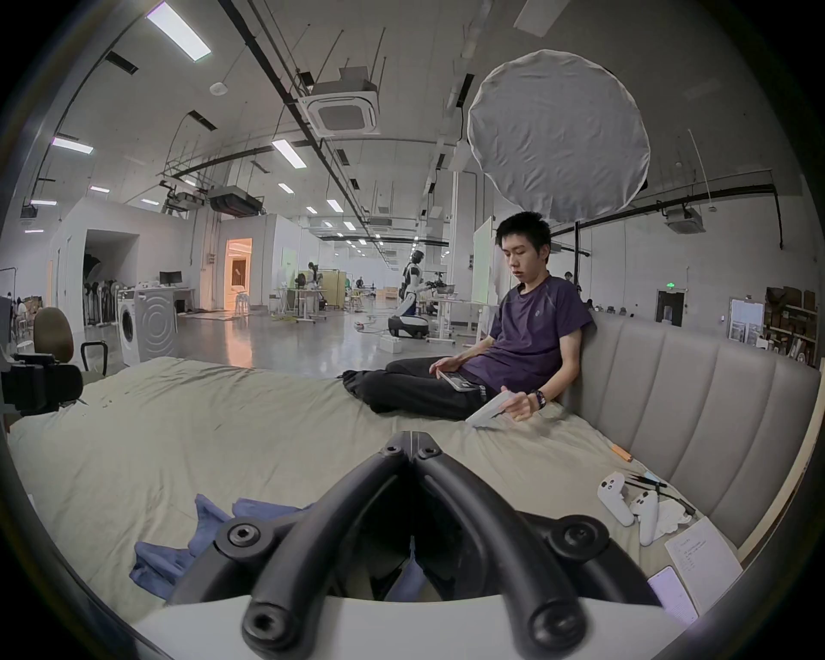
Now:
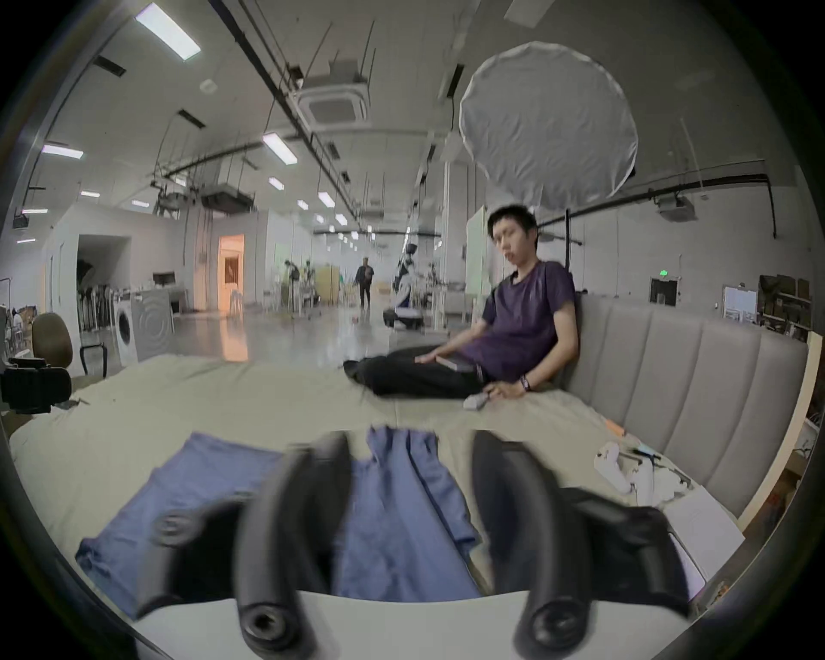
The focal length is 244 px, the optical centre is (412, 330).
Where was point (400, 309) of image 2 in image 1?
[405, 317]
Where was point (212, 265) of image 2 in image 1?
[219, 266]
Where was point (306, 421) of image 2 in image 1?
[299, 436]
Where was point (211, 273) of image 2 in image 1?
[218, 273]
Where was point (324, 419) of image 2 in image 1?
[318, 434]
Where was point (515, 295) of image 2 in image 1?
[522, 310]
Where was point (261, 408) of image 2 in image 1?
[255, 419]
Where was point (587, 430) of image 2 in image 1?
[592, 454]
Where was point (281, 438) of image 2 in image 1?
[272, 453]
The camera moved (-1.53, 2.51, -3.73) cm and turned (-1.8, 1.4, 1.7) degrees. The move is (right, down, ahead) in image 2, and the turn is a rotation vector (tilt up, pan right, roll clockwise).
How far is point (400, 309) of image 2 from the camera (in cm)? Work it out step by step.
Match in image 1: (405, 317)
Lens distortion: small
Corrected for the turn = (405, 317) rotated by (1.8, -1.4, -1.7) degrees = (399, 310)
Parallax in x = 399 - 400 = -1 px, too small to triangulate
Depth: about 441.2 cm
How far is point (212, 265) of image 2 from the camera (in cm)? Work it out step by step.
Match in image 1: (219, 266)
Lens distortion: too large to triangulate
Depth: about 531.7 cm
